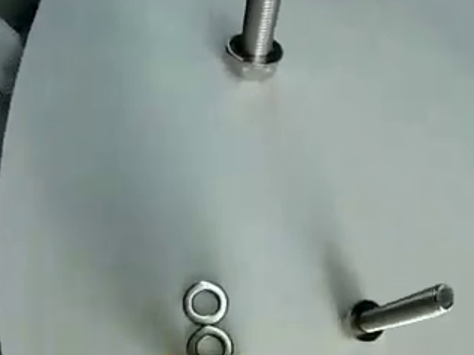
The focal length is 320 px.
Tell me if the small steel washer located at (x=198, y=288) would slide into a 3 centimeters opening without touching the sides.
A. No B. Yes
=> B
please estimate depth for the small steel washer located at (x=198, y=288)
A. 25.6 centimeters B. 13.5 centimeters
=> B
